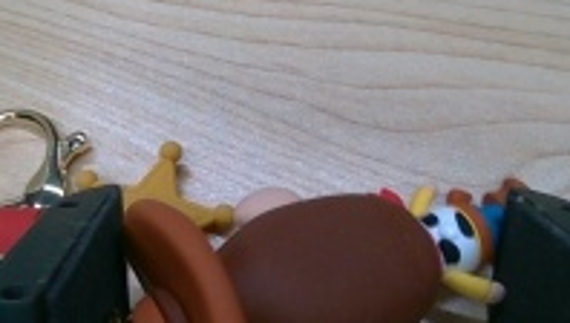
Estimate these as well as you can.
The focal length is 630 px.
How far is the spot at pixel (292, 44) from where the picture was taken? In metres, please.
Maybe 0.134 metres.
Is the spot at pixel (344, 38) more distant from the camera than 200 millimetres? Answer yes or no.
no
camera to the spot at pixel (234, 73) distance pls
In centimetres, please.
13.1 centimetres or so.
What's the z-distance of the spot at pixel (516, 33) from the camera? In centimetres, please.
That's 13.4 centimetres.
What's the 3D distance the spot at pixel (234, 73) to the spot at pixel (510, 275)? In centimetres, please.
About 7.0 centimetres.
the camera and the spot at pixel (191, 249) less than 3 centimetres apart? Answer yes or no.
no
